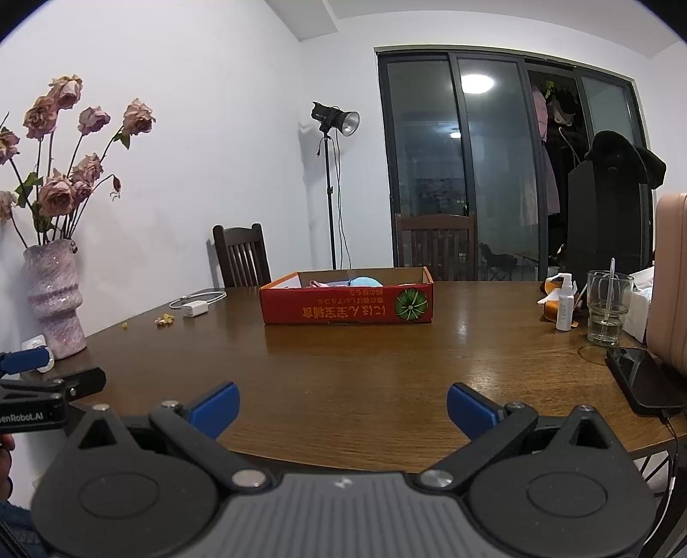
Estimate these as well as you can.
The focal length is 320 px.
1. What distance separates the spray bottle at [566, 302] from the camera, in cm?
The camera is 43.3 cm from the spray bottle at [566, 302].
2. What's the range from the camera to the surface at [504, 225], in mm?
Estimated at 2103 mm.
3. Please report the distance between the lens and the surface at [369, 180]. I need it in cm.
The surface at [369, 180] sits about 209.6 cm away.
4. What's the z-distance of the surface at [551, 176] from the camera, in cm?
229.9 cm, roughly.
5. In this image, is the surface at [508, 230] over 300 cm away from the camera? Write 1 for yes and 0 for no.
0
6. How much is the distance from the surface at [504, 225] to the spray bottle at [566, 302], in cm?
Looks like 195.8 cm.
